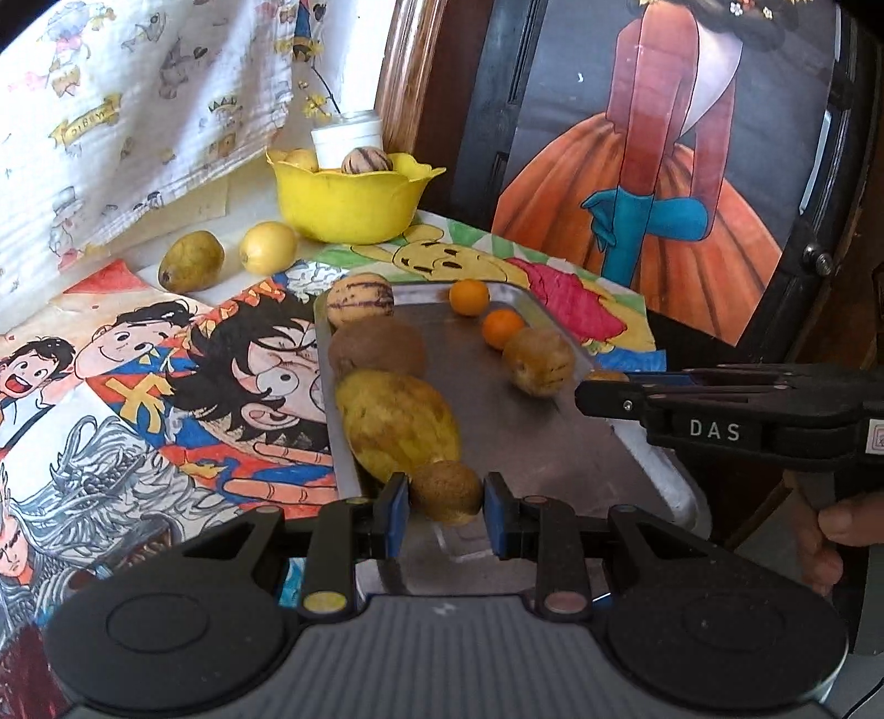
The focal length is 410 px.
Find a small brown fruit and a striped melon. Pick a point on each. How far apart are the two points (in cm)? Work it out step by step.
Small brown fruit: at (446, 492), depth ~ 13.8 cm
Striped melon: at (361, 300), depth ~ 27.9 cm
Difference in the image plane ~ 11.2 cm
Depth difference = 27.9 - 13.8 = 14.1 cm
Total distance = sqrt(difference in the image plane**2 + depth difference**2) = sqrt(11.2**2 + 14.1**2) = 18.0 cm
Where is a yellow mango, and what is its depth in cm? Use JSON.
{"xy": [398, 423], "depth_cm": 17.7}
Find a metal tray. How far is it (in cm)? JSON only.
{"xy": [553, 442], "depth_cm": 24.9}
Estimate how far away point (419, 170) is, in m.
0.495
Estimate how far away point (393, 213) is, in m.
0.431
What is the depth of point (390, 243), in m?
0.493
